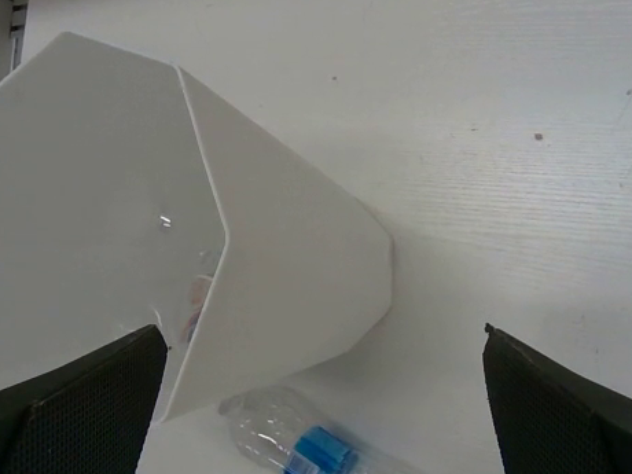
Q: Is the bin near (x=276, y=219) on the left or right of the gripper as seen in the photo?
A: Left.
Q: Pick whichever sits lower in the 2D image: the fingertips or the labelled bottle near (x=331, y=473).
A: The labelled bottle near (x=331, y=473).
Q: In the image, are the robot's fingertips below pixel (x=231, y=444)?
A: No.
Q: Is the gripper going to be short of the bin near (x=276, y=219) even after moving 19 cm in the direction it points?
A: No.
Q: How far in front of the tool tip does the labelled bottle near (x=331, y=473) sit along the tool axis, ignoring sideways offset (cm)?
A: Around 7.9 cm.
